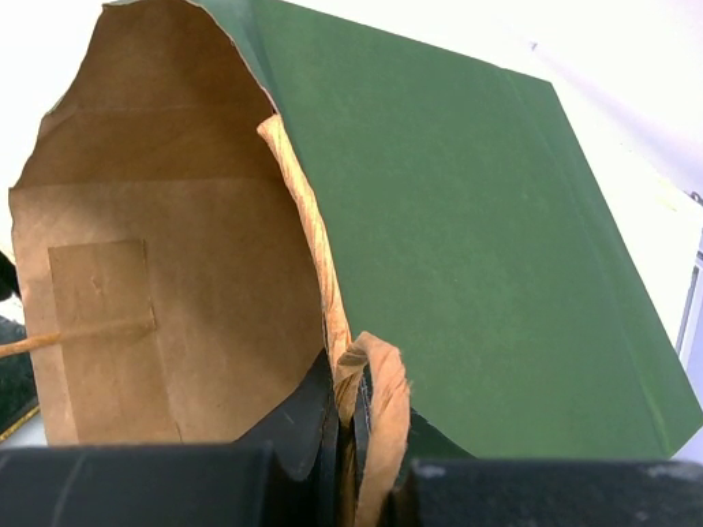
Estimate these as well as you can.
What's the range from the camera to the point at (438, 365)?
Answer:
0.175m
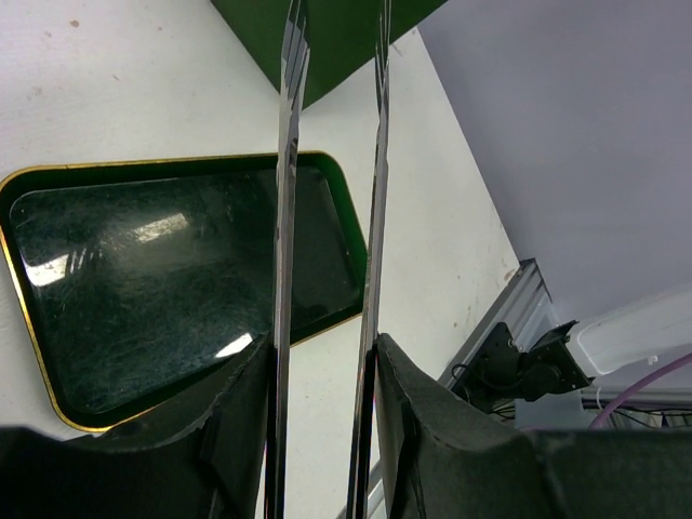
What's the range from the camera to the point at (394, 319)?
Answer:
0.518m
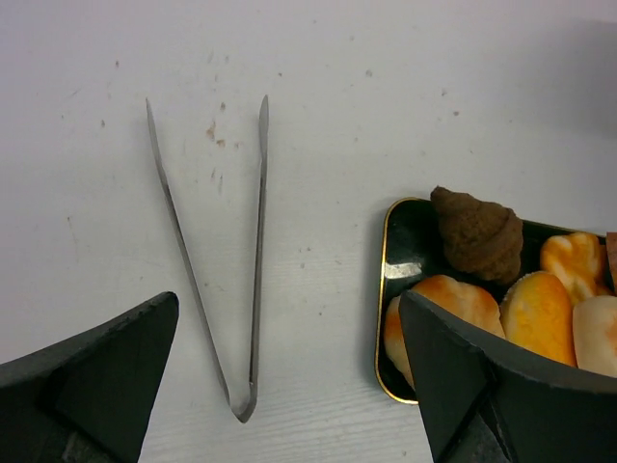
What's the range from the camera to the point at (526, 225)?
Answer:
0.382m
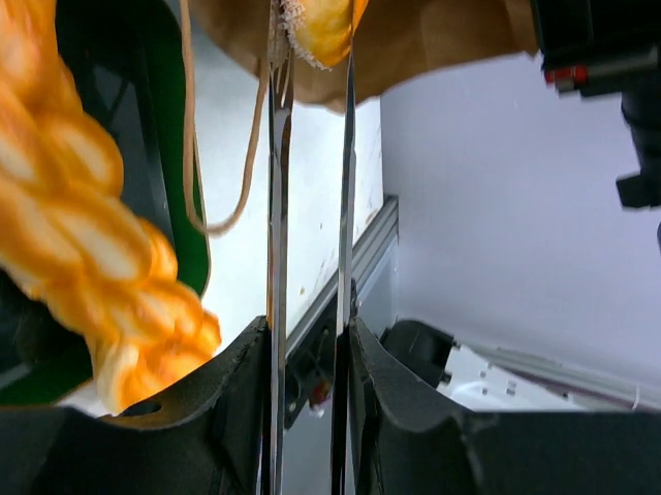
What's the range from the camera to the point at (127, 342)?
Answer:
0.191m
